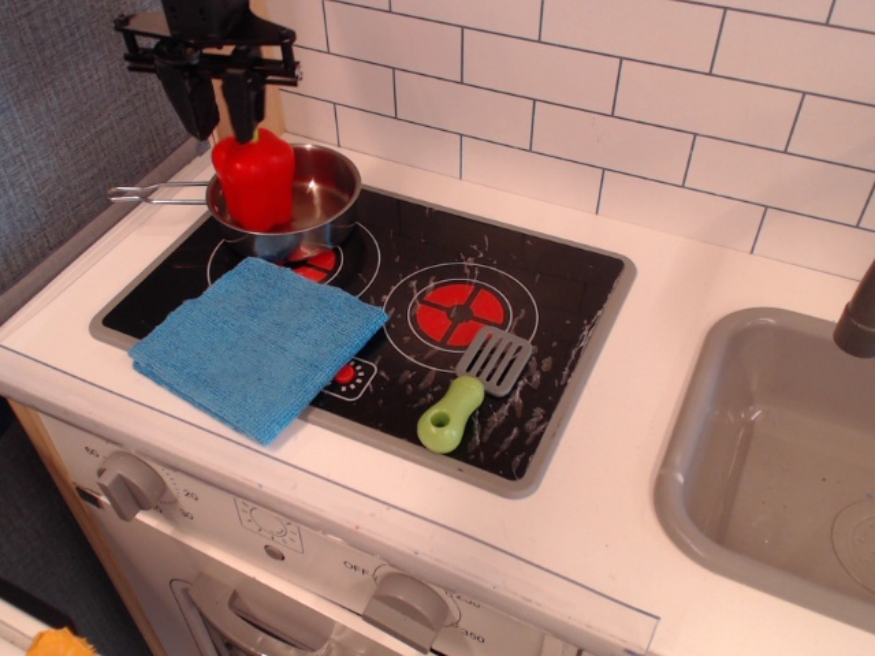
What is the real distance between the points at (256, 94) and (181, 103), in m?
0.05
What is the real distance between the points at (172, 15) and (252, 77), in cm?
4.9
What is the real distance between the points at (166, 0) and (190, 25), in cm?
1.6
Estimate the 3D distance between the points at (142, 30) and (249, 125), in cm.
7.2
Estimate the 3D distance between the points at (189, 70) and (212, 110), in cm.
3.7
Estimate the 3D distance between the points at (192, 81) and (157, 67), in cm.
2.1
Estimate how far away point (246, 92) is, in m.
0.45
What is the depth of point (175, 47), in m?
0.45
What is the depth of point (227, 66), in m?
0.45
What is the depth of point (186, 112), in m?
0.47
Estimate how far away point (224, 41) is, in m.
0.43
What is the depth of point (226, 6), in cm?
43.7
